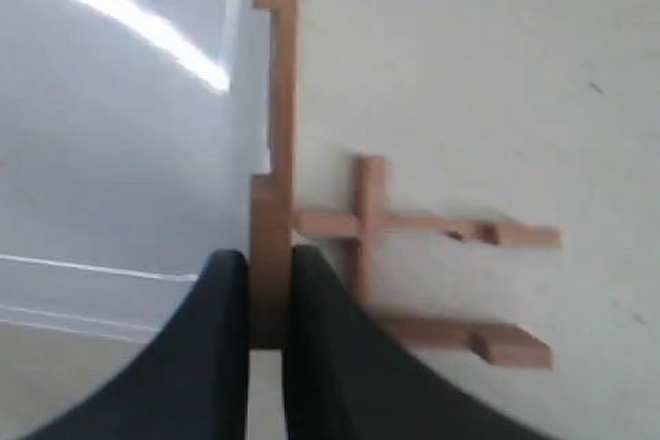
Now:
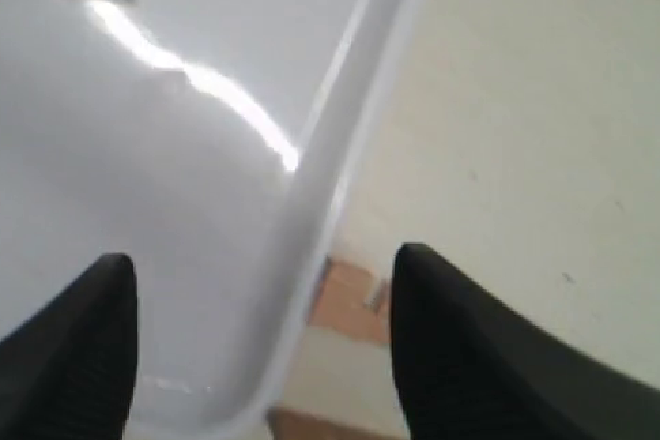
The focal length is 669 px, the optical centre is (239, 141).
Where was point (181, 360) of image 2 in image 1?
[151, 232]
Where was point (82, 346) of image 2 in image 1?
on the gripper
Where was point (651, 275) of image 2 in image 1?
out of view
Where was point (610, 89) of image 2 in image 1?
out of view
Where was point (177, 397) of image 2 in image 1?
[152, 272]
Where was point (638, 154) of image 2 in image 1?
out of view
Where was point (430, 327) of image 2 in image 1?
on the gripper
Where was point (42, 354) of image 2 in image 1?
on the gripper
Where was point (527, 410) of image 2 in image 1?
on the gripper
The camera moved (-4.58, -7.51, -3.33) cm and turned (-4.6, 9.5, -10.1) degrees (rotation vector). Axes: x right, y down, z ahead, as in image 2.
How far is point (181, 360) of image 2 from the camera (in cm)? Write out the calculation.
Same point in image 1: (151, 232)
Lens distortion: small
Corrected for the turn = (151, 232) rotated by (4.6, -9.5, 10.1) degrees = (26, 153)
Parallax in y = 153 - 360 = -207 px
Pixels from centre = 153 - 141 = 12 px
Depth = (focal length · move down - pixels from centre · move ahead) / parallax = (669 · (-7.51) - 12 · (-3.33)) / (-207) = (-5024.19 - (-39.96)) / (-207) = -4984.23 / (-207) = 24.1 cm
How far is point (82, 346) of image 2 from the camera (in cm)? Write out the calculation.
Same point in image 1: it moves with the camera, so can't triangulate
Depth by eye ≈ 8.7 cm
